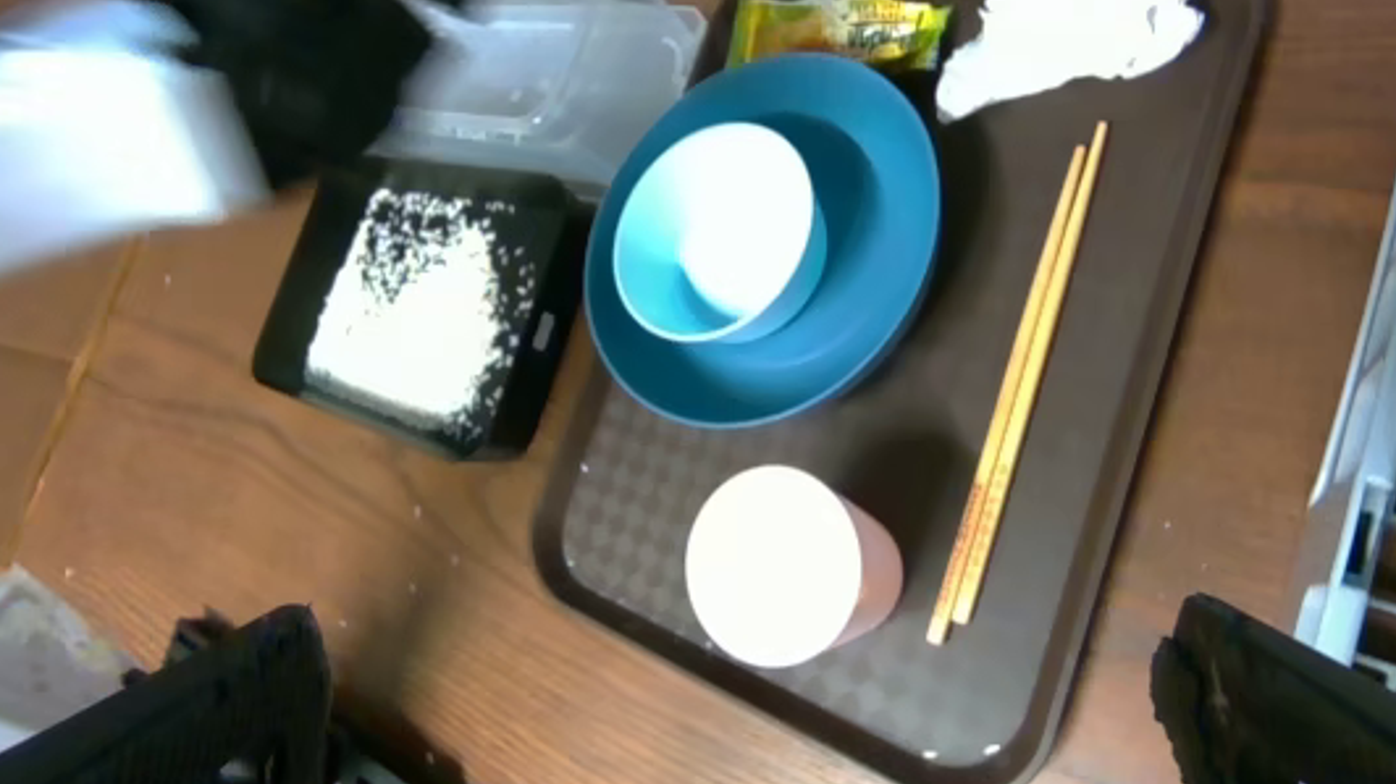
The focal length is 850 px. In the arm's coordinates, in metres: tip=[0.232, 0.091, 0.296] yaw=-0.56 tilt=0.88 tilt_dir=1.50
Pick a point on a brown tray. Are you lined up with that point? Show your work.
Brown tray: at (943, 711)
Where the gripper would land if lowered straight down: (1103, 657)
Offset right in the image ≈ -0.067 m
Offset up in the image ≈ -0.023 m
Image right, in the arm's axes = (cos(yaw), sin(yaw)) = (cos(-0.56), sin(-0.56)) = (0.847, -0.531)
Image up, in the arm's axes = (-sin(yaw), cos(yaw)) = (0.531, 0.847)
Move = offset right × image right + offset up × image up = -0.067 × (0.847, -0.531) + (-0.023) × (0.531, 0.847) = (-0.069, 0.016) m
Goal = tip + move = (0.232, 0.091) + (-0.069, 0.016) = (0.163, 0.107) m
Distance to move = √((-0.069)² + 0.016²) = 0.071 m
Lined up (within 0.02 m)? 0.071 ≥ 0.02, so no
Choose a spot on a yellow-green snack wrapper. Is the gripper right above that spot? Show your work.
Yellow-green snack wrapper: at (851, 22)
Where the gripper would land if lowered straight down: (1103, 657)
Offset right in the image ≈ -0.088 m
Offset up in the image ≈ 0.334 m
Image right, in the arm's axes = (cos(yaw), sin(yaw)) = (cos(-0.56), sin(-0.56)) = (0.847, -0.531)
Image up, in the arm's axes = (-sin(yaw), cos(yaw)) = (0.531, 0.847)
Move = offset right × image right + offset up × image up = -0.088 × (0.847, -0.531) + 0.334 × (0.531, 0.847) = (0.103, 0.330) m
Goal = tip + move = (0.232, 0.091) + (0.103, 0.330) = (0.335, 0.421) m
Distance to move = √(0.103² + 0.330²) = 0.346 m
Lined up (within 0.02 m)? 0.346 ≥ 0.02, so no
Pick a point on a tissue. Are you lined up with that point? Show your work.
Tissue: at (1100, 24)
Where the gripper would land if lowered straight down: (1103, 657)
Offset right in the image ≈ 0.036 m
Offset up in the image ≈ 0.279 m
Image right, in the arm's axes = (cos(yaw), sin(yaw)) = (cos(-0.56), sin(-0.56)) = (0.847, -0.531)
Image up, in the arm's axes = (-sin(yaw), cos(yaw)) = (0.531, 0.847)
Move = offset right × image right + offset up × image up = 0.036 × (0.847, -0.531) + 0.279 × (0.531, 0.847) = (0.179, 0.217) m
Goal = tip + move = (0.232, 0.091) + (0.179, 0.217) = (0.411, 0.308) m
Distance to move = √(0.179² + 0.217²) = 0.281 m
Lined up (within 0.02 m)? 0.281 ≥ 0.02, so no
